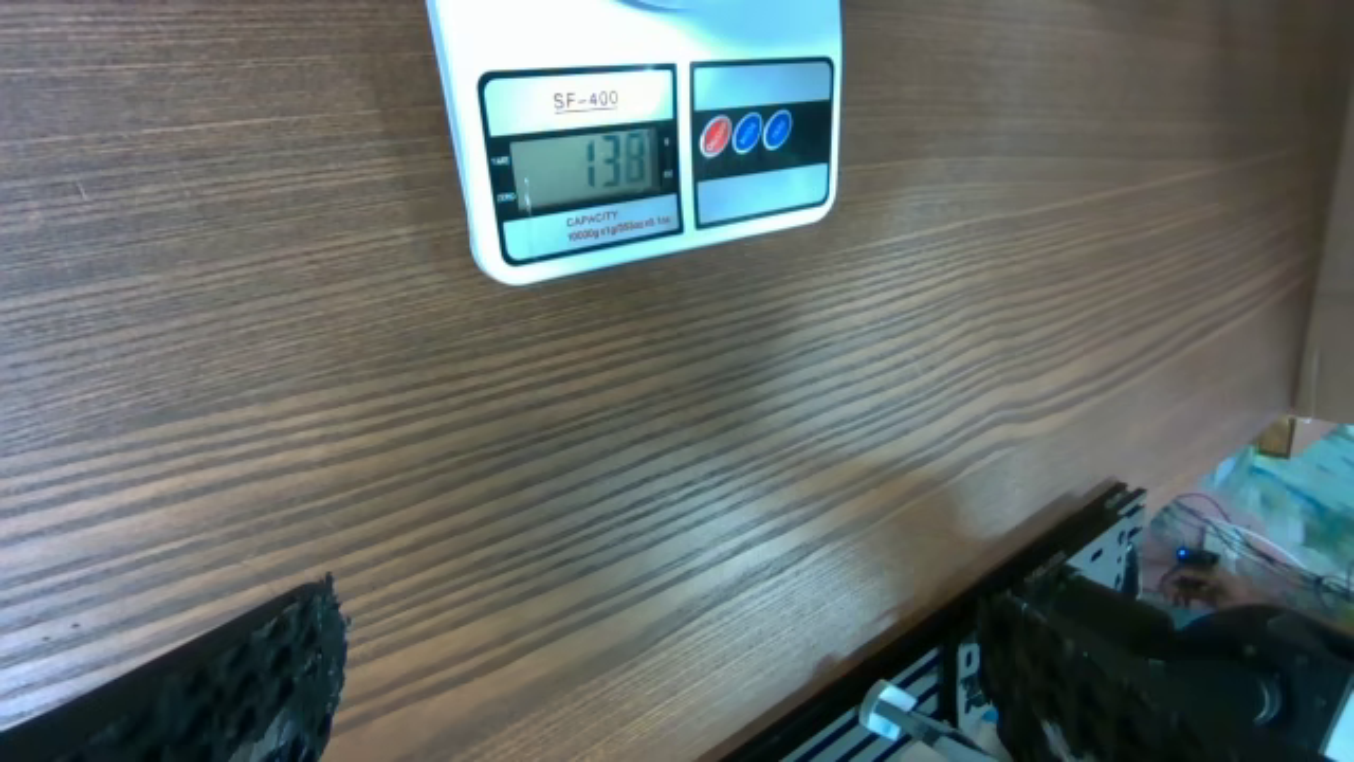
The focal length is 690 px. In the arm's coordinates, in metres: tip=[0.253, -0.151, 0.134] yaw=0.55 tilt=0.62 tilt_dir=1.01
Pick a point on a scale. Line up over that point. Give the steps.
Scale: pixel (646, 109)
Going straight down, the gripper lands at: (424, 409)
Error right in the image ≈ 0.069 m
Error up in the image ≈ 0.095 m
Image right, in the arm's axes = (cos(yaw), sin(yaw)) = (cos(0.55), sin(0.55)) = (0.853, 0.523)
Image up, in the arm's axes = (-sin(yaw), cos(yaw)) = (-0.523, 0.853)
Move = error right * image right + error up * image up = 0.069 * (0.853, 0.523) + 0.095 * (-0.523, 0.853) = (0.009, 0.117) m
Target = tip + move = (0.253, -0.151) + (0.009, 0.117) = (0.262, -0.034) m
Distance to move = sqrt(0.009^2 + 0.117^2) = 0.117 m
Lined up already (within 0.02 m)? 0.117 >= 0.02, so no
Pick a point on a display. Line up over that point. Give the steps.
Display: pixel (576, 168)
Going straight down, the gripper lands at: (424, 409)
Error right in the image ≈ 0.045 m
Error up in the image ≈ 0.076 m
Image right, in the arm's axes = (cos(yaw), sin(yaw)) = (cos(0.55), sin(0.55)) = (0.853, 0.523)
Image up, in the arm's axes = (-sin(yaw), cos(yaw)) = (-0.523, 0.853)
Move = error right * image right + error up * image up = 0.045 * (0.853, 0.523) + 0.076 * (-0.523, 0.853) = (-0.001, 0.088) m
Target = tip + move = (0.253, -0.151) + (-0.001, 0.088) = (0.252, -0.063) m
Distance to move = sqrt((-0.001)^2 + 0.088^2) = 0.088 m
Lined up already (within 0.02 m)? 0.088 >= 0.02, so no
